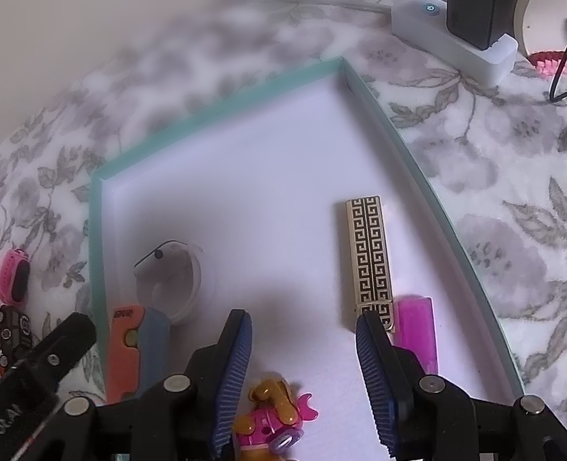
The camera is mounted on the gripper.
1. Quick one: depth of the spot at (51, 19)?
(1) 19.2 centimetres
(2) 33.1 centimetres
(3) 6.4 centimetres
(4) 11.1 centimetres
(2) 33.1 centimetres
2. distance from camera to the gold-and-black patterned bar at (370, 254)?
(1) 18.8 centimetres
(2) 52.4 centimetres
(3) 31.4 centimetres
(1) 18.8 centimetres
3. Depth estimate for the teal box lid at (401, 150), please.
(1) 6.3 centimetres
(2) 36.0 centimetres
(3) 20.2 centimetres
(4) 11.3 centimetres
(3) 20.2 centimetres
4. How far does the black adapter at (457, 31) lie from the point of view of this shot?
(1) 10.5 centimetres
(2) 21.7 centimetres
(2) 21.7 centimetres
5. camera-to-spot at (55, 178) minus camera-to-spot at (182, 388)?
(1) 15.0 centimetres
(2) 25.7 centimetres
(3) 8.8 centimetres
(2) 25.7 centimetres
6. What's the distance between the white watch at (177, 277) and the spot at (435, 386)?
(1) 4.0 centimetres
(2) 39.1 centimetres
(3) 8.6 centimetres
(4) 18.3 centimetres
(4) 18.3 centimetres
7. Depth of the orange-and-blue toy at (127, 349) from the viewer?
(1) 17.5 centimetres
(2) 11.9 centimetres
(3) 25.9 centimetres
(1) 17.5 centimetres
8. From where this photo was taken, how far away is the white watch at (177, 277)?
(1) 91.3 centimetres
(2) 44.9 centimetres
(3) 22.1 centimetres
(3) 22.1 centimetres
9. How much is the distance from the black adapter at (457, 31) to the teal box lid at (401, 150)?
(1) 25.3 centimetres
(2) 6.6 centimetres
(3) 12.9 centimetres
(3) 12.9 centimetres
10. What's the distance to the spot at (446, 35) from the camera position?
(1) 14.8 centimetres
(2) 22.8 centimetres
(2) 22.8 centimetres
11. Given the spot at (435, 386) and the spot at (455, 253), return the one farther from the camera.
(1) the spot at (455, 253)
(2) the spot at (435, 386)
(1) the spot at (455, 253)
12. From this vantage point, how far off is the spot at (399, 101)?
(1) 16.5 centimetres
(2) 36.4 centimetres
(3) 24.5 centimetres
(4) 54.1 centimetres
(3) 24.5 centimetres
